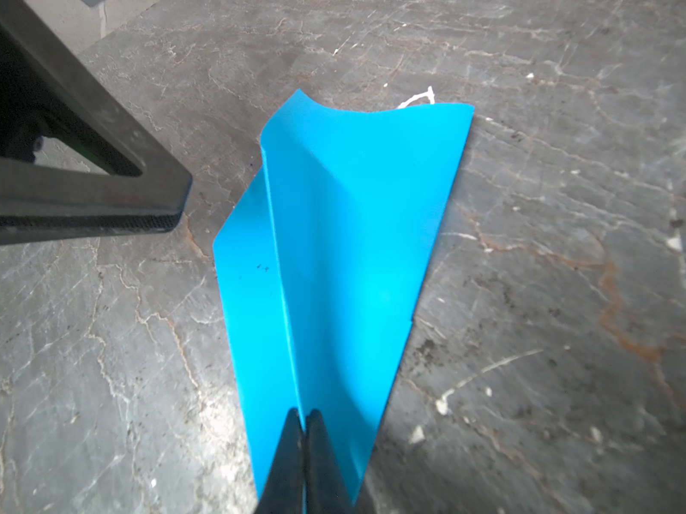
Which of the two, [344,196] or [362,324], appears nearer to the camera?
[362,324]

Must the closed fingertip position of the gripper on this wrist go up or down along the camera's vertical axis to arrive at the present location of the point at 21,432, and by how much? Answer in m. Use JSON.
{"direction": "down", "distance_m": 0.026}

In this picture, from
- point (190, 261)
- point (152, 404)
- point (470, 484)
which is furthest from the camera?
point (190, 261)

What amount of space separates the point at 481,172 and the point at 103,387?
0.195 meters

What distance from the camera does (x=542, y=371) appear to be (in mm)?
101

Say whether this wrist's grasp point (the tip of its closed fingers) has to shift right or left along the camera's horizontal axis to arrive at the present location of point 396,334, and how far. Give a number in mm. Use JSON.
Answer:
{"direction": "right", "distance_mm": 33}

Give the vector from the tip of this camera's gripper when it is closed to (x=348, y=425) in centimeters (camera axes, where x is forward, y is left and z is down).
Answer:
(0.7, -1.5, 0.4)

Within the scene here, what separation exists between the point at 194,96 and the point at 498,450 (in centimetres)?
26.2

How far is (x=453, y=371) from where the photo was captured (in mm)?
104

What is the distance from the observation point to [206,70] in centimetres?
22.3

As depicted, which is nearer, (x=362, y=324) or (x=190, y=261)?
(x=362, y=324)

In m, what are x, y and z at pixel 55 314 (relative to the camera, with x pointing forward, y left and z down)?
(0.141, 0.161, 0.030)

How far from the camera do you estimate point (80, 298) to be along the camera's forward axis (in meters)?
0.144

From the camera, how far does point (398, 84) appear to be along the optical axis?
17.3 cm

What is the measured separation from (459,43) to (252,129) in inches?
5.19

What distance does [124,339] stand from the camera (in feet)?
0.422

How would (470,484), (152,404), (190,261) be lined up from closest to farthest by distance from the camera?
(470,484) → (152,404) → (190,261)

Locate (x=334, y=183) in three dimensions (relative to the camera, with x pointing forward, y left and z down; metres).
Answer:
(0.145, 0.006, -0.034)

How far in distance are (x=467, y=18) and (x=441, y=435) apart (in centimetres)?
21.4

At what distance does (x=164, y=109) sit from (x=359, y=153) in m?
0.170

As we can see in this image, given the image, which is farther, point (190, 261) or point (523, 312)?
point (190, 261)

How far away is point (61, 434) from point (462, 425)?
0.165 m

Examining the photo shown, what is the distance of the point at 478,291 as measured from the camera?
0.377ft

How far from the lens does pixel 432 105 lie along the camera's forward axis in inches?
6.19

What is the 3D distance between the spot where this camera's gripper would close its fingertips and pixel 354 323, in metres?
0.038

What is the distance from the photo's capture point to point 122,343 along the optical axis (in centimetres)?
12.7

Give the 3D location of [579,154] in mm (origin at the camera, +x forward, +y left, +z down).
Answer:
(134, -96, -40)
